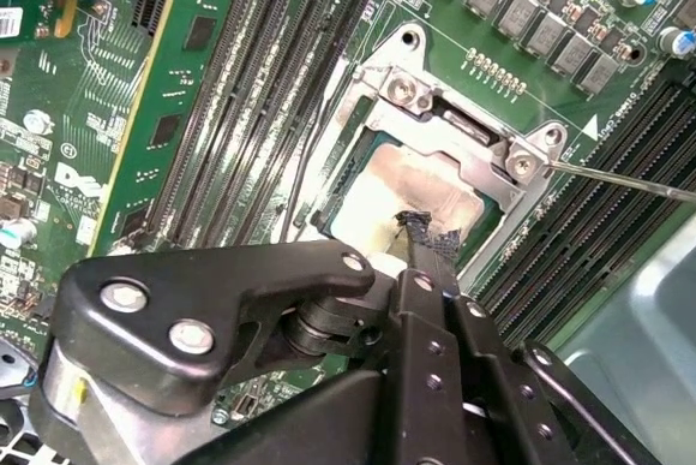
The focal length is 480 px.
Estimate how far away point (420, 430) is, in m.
0.07
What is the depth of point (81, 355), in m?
0.07
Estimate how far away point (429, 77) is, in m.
0.15
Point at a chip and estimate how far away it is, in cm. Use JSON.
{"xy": [166, 129], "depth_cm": 13.9}
